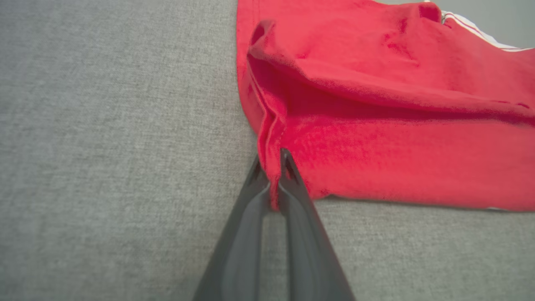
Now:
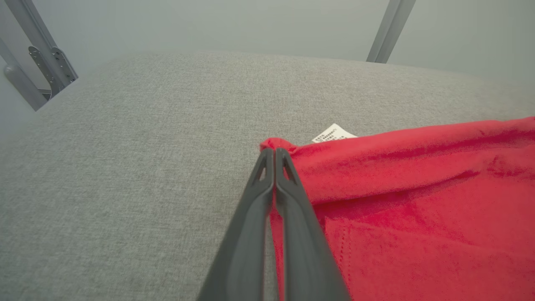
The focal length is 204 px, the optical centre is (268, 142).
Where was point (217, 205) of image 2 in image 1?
[121, 47]
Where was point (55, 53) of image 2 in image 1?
out of view
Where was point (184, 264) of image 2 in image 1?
[67, 93]
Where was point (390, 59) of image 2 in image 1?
out of view
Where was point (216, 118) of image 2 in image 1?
out of view
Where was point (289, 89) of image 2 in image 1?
out of view
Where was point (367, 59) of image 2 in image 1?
out of view
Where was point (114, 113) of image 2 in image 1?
out of view
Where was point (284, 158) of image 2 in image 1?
on the gripper
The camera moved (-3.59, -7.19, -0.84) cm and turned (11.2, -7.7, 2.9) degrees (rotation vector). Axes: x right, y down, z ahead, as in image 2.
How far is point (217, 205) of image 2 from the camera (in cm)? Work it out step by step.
Match in image 1: (121, 47)
Lens distortion: too large to triangulate
Depth by eye ~ 14.4 cm
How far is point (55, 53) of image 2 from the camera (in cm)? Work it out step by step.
Match in image 1: out of view, so can't triangulate
Depth by eye ~ 59.7 cm
